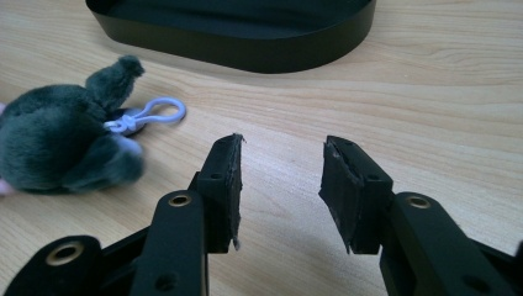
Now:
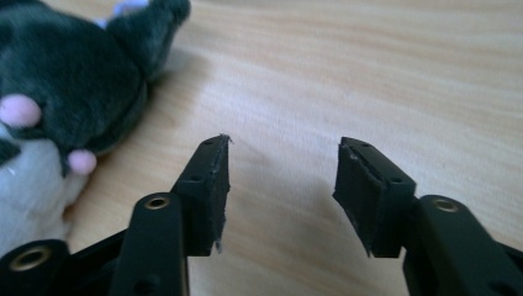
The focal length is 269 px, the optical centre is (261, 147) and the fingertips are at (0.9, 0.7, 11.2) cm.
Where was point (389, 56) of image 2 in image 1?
[400, 125]
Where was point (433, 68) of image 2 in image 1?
[443, 135]
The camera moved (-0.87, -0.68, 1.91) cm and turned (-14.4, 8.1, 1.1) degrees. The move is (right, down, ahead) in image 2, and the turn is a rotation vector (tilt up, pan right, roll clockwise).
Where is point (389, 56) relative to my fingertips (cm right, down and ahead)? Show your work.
Match in image 1: (400, 125)
Lens distortion: small
With the camera's turn undone = (400, 125) rotated by (14.4, -8.1, -1.1) degrees = (360, 55)
Parallax in x = 360 − 389 = -29 px
Pixels from centre = 360 − 261 = 99 px
Depth = (focal length × move right − pixels from centre × move ahead) ÷ parallax = (269 × (-0.87) − 99 × 1.91) ÷ (-29) = (-234.03 − 189.09) ÷ (-29) = -423.12 ÷ (-29) = 14.6 cm
Right of the camera = (x − centre x) × depth ÷ focal length = (389 − 261) × 14.6 ÷ 269 = 6.9 cm
Down from the camera = (y − centre y) × depth ÷ focal length = (56 − 147) × 14.6 ÷ 269 = -4.9 cm
Offset = (right, down, depth) − fingertips = (6.9, -4.9, 14.6) − (0.9, 0.7, 11.2) = (6.0, -5.6, 3.4) cm
Is that point where the fingertips would close? no
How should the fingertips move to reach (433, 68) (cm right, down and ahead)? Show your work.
Match in image 1: (443, 135)
Lens distortion: small
With the camera's turn undone = (443, 135) rotated by (14.4, -8.1, -1.1) degrees = (397, 66)
Parallax in x = 397 − 433 = -36 px
Pixels from centre = 397 − 261 = 136 px
Depth = (focal length × move right − pixels from centre × move ahead) ÷ parallax = (269 × (-0.87) − 136 × 1.91) ÷ (-36) = (-234.03 − 259.76) ÷ (-36) = -493.79 ÷ (-36) = 13.7 cm
Right of the camera ≈ 8.9 cm
Down from the camera ≈ -4.1 cm
Offset = (right, down, depth) − fingertips = (8.9, -4.1, 13.7) − (0.9, 0.7, 11.2) = (8.0, -4.8, 2.5) cm
Is that point where the fingertips would close? no
